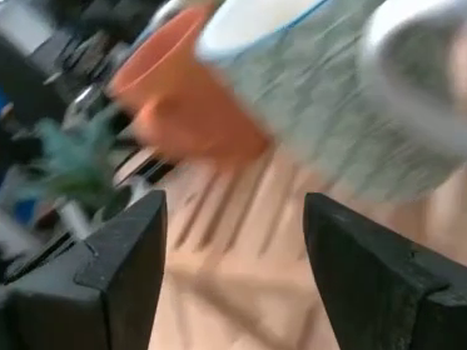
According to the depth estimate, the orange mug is 0.26 m from the camera.
